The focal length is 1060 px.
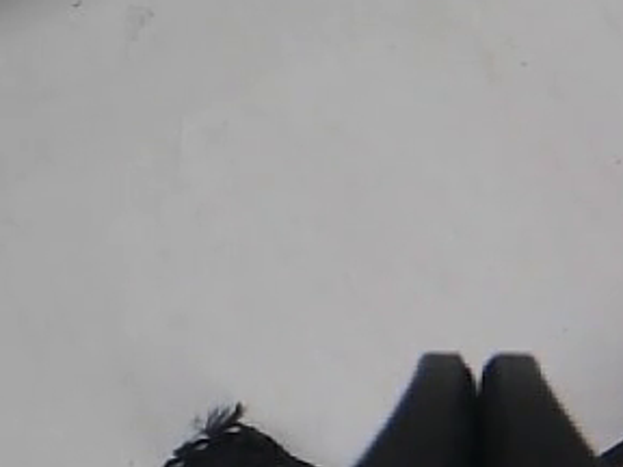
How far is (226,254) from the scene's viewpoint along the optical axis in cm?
36.6

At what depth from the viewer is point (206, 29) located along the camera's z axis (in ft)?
1.341

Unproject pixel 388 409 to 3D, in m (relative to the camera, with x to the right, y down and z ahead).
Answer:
(0.024, 0.056, 0.341)

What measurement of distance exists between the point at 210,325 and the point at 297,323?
0.028m

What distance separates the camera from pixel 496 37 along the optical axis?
405mm

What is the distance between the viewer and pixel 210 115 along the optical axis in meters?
0.391

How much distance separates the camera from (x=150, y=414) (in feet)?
1.123

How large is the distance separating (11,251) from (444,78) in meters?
0.163

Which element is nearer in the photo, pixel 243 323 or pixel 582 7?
pixel 243 323

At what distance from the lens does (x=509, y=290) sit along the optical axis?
14.07 inches

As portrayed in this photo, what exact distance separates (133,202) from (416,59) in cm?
11.7

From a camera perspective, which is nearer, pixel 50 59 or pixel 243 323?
pixel 243 323

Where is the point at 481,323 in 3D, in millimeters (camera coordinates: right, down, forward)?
(56, 30, 353)

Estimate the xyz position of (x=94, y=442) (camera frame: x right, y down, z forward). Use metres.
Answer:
(-0.064, 0.062, 0.339)

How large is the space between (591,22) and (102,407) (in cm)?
22.9

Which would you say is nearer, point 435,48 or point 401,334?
point 401,334

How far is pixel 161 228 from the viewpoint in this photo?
371 mm

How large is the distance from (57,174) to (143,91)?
4.3 centimetres

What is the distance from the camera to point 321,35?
1.334 ft

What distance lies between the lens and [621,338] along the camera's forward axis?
349 millimetres

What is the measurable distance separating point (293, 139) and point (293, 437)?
108 mm
